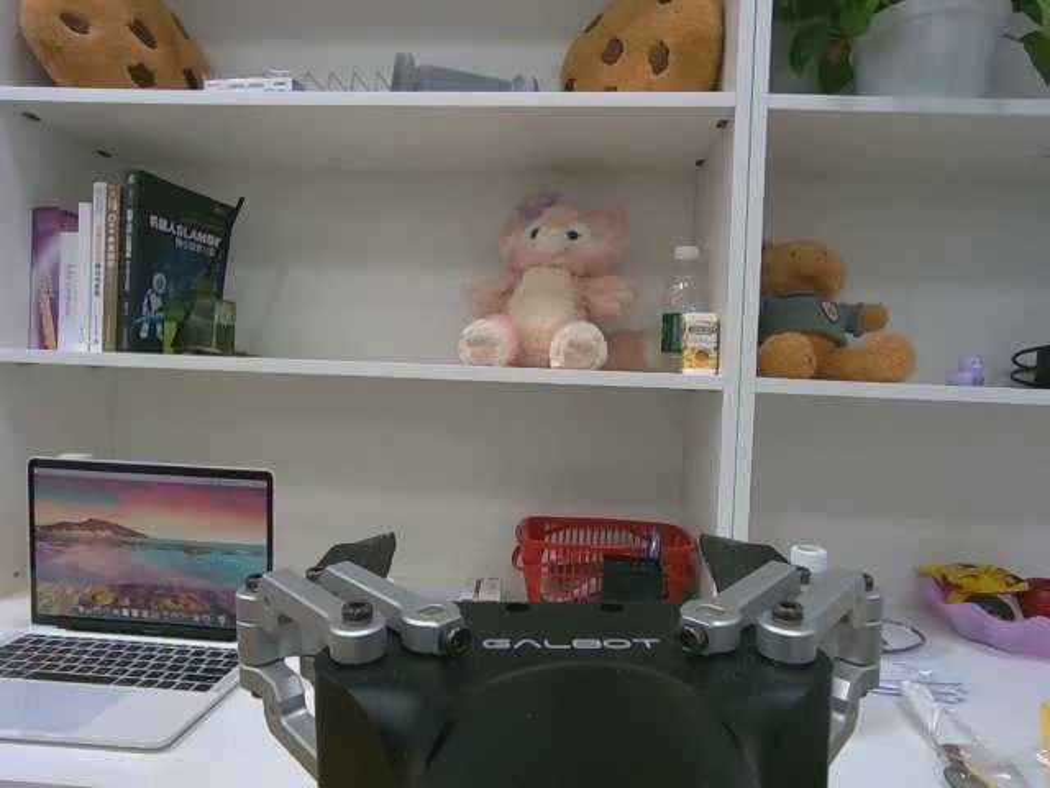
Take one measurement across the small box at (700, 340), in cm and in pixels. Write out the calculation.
Physical size ≈ 7.7 cm
Edges: (700, 312), (700, 373)
Size in pixels = 373 - 312 = 61 px
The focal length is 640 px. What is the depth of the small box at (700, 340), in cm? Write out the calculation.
Depth = focal length · physical size / size in pixels = 640 · 7.7 / 61 = 80.8 cm
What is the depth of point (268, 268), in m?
1.066
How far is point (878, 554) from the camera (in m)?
1.010
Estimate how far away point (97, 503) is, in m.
0.733
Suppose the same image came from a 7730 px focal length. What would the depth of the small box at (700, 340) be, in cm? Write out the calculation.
Depth = focal length · physical size / size in pixels = 7730 · 7.7 / 61 = 975.8 cm
